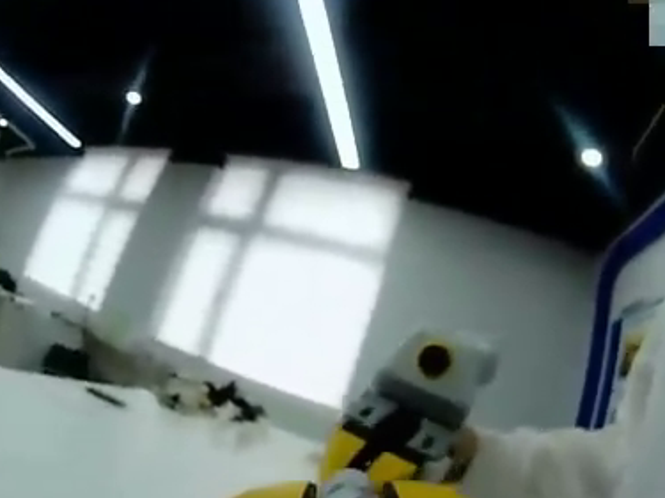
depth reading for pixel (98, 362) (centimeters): 219
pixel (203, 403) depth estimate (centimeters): 161
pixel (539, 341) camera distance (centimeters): 227
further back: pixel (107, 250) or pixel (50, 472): pixel (107, 250)
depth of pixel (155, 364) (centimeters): 221
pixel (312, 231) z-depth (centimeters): 287
